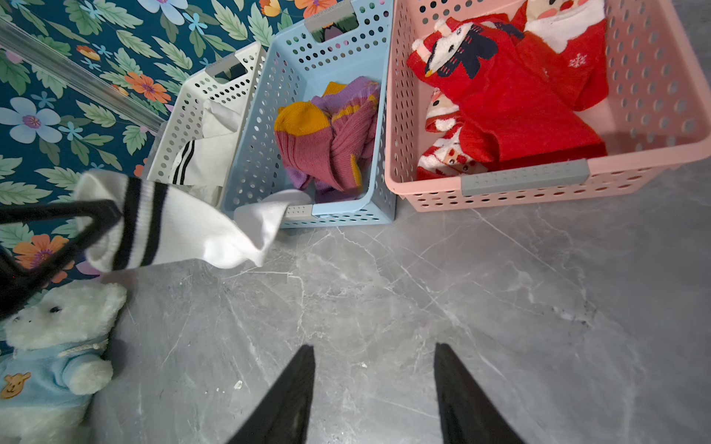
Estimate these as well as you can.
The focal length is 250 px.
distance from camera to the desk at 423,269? The camera sees the desk at 423,269 at a depth of 27.0 centimetres.
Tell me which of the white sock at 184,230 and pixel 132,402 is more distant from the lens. Between pixel 132,402 and the white sock at 184,230, the one that lies farther from the camera is pixel 132,402.
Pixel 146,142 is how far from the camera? From where the picture was taken, pixel 146,142 is about 69.9 centimetres away.
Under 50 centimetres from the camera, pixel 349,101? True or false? true
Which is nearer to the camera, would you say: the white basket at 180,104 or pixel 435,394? Comparing how far the white basket at 180,104 and pixel 435,394 are from the camera, the nearer is pixel 435,394.
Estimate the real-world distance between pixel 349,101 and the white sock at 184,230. Pixel 349,101 and the white sock at 184,230 sit about 22.2 centimetres from each other.
